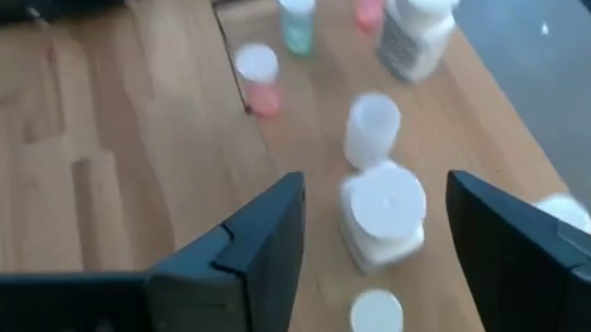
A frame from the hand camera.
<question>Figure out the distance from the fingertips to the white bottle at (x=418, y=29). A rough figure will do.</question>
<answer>20 centimetres</answer>
